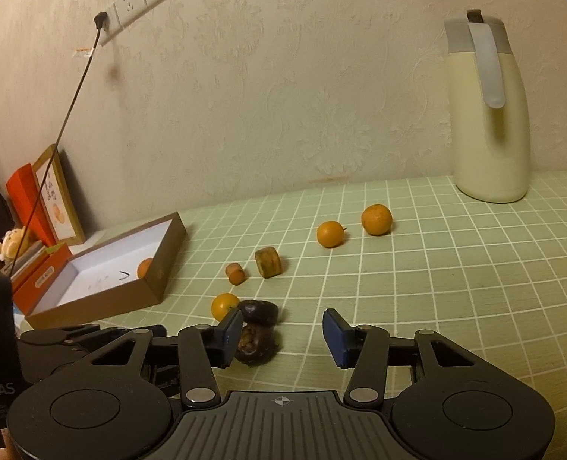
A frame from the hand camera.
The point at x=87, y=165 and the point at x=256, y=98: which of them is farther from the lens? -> The point at x=87, y=165.
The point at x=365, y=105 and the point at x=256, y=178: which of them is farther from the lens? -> The point at x=256, y=178.
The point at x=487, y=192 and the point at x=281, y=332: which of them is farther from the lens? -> The point at x=487, y=192.
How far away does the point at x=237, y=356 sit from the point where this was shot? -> Around 21.6cm.
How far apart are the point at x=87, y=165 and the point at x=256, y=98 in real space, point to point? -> Around 55.6cm.
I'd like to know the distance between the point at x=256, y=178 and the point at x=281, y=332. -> Around 36.9cm.
